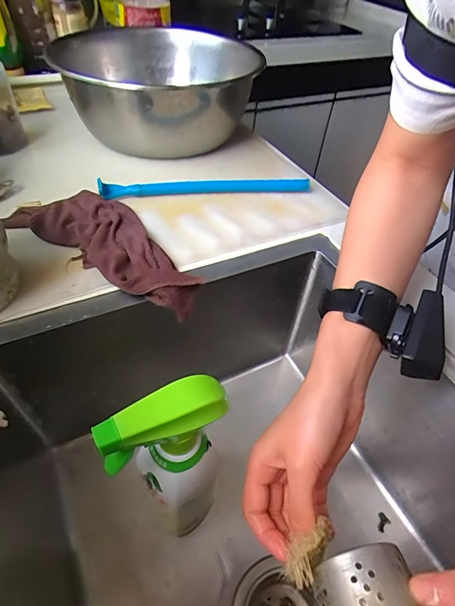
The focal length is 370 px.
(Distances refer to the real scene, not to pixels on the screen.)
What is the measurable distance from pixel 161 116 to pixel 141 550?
0.550 meters

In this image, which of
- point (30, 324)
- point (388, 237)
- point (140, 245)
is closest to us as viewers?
point (388, 237)

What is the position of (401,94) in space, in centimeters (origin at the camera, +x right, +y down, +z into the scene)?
(12.7, -15.3, 26.9)

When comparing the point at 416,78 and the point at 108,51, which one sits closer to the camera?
the point at 416,78

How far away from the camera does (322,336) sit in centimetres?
29.0

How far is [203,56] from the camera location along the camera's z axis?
26.18 inches

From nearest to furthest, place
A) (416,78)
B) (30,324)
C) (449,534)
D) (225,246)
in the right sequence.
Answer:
(416,78), (30,324), (225,246), (449,534)

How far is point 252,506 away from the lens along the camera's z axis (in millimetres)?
279

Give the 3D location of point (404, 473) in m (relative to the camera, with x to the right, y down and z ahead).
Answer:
(0.254, 0.245, 0.527)

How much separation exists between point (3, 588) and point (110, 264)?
0.368 meters

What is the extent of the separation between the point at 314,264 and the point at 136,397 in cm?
27.6

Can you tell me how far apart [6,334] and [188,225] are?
22.5 cm

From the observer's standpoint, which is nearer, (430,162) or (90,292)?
(430,162)

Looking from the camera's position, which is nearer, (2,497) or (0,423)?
(0,423)

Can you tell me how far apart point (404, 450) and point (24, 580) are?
20.12 inches

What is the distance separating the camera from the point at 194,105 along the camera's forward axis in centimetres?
50.1

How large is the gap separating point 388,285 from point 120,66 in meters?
0.651

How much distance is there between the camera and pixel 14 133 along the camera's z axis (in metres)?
0.548

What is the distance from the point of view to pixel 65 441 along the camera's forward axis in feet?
1.447

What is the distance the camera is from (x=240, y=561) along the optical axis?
38.1 cm

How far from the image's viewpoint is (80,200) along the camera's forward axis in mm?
450

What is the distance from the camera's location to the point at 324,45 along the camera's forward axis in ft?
4.597

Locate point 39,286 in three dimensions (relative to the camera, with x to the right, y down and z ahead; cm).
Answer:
(-19.1, -1.6, 37.2)
